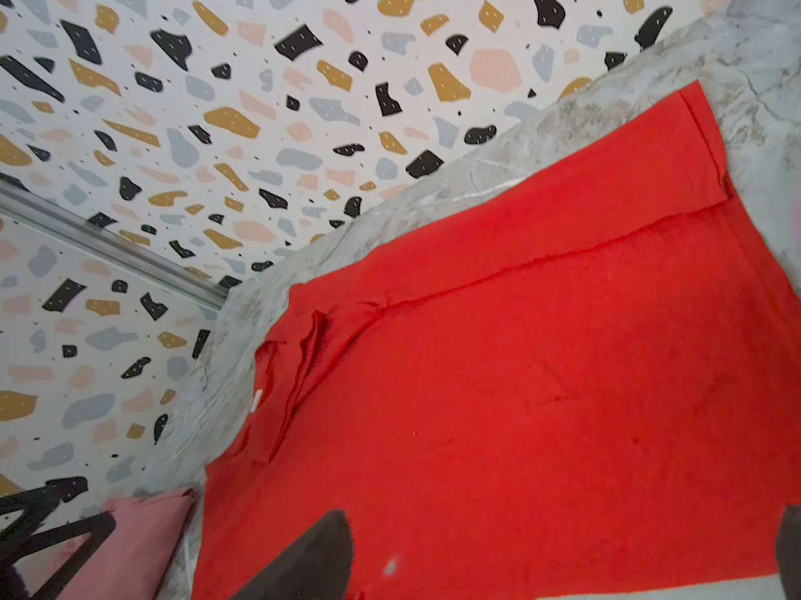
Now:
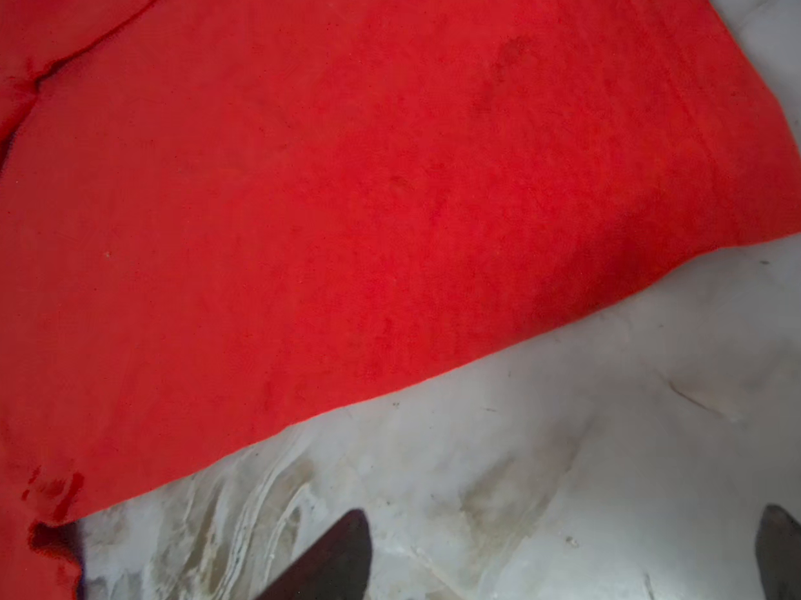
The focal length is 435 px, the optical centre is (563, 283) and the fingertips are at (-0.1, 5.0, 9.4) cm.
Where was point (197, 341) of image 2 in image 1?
[474, 515]
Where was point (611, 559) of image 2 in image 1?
out of view
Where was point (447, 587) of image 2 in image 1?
out of view
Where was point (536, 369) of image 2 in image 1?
out of view
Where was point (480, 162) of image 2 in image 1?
[698, 447]
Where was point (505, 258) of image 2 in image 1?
[715, 517]
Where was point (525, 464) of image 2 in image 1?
out of view
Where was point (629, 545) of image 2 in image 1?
out of view
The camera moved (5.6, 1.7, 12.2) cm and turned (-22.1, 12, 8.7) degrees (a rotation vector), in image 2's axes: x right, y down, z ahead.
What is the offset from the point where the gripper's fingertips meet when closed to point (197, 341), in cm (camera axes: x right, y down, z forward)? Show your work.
In image 1: (474, 515)
Lens distortion: small
Without the rotation = (474, 515) rotated by (22.1, -12, -8.7) degrees = (413, 352)
Shift in x = 413 - 197 = 216 px
Pixels from centre = 413 - 563 = -150 px
Depth = (focal length × move right - pixels from centre × move ahead) / shift = (435 × 5.6 - (-150) × 12.2) / 216 = (2436 - (-1830)) / 216 = 4266 / 216 = 19.8 cm
Right of the camera = (x - centre x) × depth / focal length = (197 - 563) × 19.8 / 435 = -16.7 cm
Down from the camera = (y - centre y) × depth / focal length = (341 - 283) × 19.8 / 435 = 2.6 cm
Offset = (right, down, depth) - fingertips = (-16.7, 2.6, 19.8) - (-0.1, 5.0, 9.4) = (-16.6, -2.4, 10.4) cm
Is that point where the fingertips would close? no
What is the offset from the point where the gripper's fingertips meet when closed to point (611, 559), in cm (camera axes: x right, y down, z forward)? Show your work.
In image 1: out of view, so can't triangulate
Depth by eye ≈ 12.2 cm
Right of the camera ≈ 1.3 cm
Down from the camera ≈ 7.3 cm
Offset = (right, down, depth) - fingertips = (1.3, 7.3, 12.2) - (-0.1, 5.0, 9.4) = (1.4, 2.3, 2.8) cm
Is that point where the fingertips would close? no
